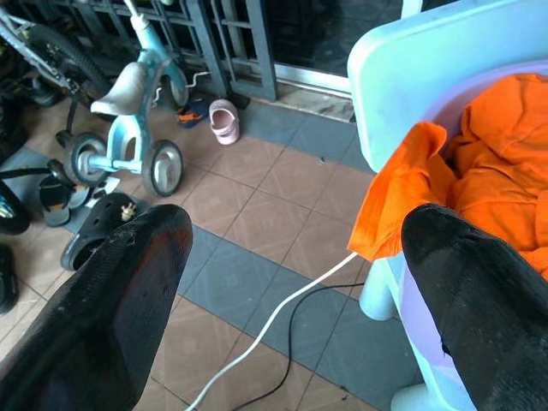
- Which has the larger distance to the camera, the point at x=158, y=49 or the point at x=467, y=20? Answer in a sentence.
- It would be the point at x=158, y=49.
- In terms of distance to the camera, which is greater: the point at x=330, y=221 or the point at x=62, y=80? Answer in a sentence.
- The point at x=62, y=80 is more distant.
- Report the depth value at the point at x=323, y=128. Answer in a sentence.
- That's 45.1 in.
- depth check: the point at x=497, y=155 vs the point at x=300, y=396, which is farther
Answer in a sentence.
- I'd go with the point at x=300, y=396.
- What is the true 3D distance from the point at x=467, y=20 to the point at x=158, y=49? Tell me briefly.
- 39.6 in
